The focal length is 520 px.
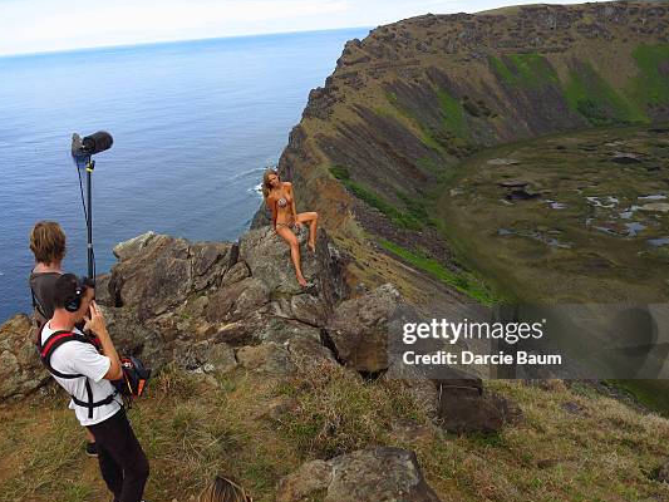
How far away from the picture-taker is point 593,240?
60047mm

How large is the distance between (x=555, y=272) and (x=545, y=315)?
8871 millimetres

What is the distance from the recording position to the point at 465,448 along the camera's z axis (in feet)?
37.9

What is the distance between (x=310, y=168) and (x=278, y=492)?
62119mm

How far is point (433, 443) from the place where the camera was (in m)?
9.39

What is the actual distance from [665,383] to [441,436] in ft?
101

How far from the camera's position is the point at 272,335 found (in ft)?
41.1

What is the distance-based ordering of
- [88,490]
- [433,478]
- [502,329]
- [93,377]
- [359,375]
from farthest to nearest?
[502,329] > [359,375] > [433,478] > [88,490] > [93,377]

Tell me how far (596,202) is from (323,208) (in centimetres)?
3960

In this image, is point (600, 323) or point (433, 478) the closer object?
point (433, 478)

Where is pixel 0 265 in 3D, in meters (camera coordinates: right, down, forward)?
(-46.02, 1.99, 69.96)

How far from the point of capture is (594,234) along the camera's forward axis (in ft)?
203

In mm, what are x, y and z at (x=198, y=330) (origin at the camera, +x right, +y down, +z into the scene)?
(-3425, 2012, 12986)

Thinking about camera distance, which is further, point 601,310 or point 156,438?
point 601,310

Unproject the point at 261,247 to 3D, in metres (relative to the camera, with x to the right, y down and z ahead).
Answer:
(-2.05, -0.09, 14.51)

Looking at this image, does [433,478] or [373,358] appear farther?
[373,358]

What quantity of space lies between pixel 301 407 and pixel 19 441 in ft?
15.4

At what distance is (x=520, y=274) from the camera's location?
53.0 meters

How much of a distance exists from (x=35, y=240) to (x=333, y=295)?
10.7 meters

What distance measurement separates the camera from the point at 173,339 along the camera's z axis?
12.8 meters

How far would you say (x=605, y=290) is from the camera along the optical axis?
48581 mm

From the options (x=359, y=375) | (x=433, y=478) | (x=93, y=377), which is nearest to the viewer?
(x=93, y=377)

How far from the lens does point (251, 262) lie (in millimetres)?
14495
